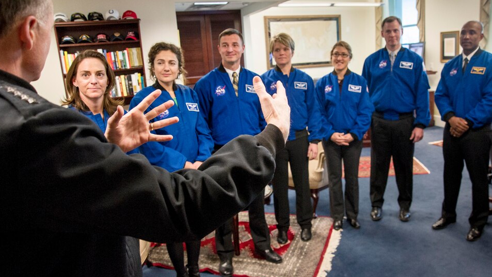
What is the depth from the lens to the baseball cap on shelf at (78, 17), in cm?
516.4
